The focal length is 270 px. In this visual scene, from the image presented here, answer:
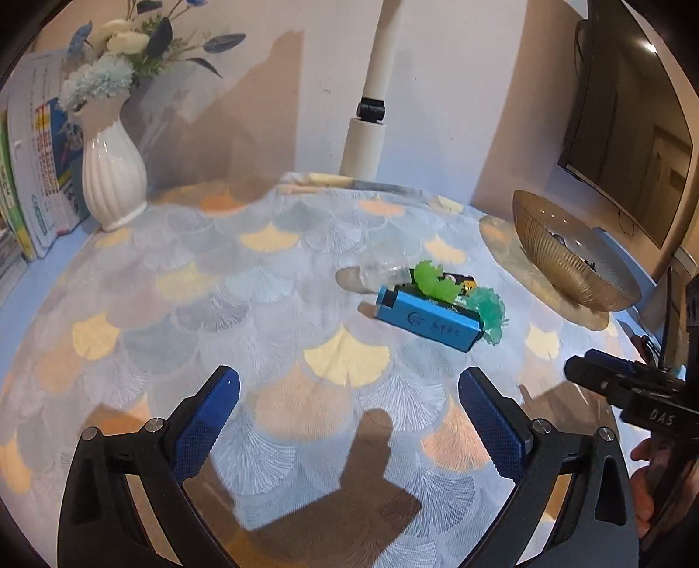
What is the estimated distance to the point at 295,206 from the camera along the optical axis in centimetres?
28.0

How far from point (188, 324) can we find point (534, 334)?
0.292 m

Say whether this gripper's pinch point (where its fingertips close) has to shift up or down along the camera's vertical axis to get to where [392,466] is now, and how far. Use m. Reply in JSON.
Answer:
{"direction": "down", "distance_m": 0.057}

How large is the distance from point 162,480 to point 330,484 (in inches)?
3.56

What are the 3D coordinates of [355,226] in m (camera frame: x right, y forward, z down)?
(0.009, 0.263, -0.066)

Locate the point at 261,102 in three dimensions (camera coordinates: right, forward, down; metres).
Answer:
(-0.120, 0.300, -0.269)

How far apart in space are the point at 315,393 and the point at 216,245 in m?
0.166

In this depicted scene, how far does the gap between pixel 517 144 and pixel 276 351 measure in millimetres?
525

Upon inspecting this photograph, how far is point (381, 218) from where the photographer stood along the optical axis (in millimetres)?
283

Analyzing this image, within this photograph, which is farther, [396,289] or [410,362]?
[396,289]

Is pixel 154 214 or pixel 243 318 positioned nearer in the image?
pixel 243 318

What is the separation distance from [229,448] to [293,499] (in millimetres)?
42

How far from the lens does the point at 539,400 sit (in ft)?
0.512

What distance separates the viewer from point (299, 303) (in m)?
0.194

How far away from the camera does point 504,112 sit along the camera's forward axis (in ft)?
1.079

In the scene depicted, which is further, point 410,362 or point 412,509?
point 410,362

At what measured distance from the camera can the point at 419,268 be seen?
0.210m

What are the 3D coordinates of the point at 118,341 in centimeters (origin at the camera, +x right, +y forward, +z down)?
(-15.7, 13.3, 3.4)

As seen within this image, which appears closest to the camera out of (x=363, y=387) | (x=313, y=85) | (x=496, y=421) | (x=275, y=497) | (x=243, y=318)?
(x=496, y=421)

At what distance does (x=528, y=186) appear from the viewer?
17.07 inches

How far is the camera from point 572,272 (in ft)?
0.719

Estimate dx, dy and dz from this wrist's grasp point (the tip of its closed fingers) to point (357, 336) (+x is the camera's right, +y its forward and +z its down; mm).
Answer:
(8, 51, -5)

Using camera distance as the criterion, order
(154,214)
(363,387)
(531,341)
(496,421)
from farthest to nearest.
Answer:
1. (154,214)
2. (531,341)
3. (363,387)
4. (496,421)

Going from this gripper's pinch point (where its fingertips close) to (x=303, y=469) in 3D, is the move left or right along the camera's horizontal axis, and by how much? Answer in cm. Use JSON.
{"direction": "left", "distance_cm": 2.1}

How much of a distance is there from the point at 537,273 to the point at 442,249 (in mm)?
153

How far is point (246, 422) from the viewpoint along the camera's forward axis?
4.87 inches

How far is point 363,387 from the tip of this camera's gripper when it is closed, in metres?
0.034
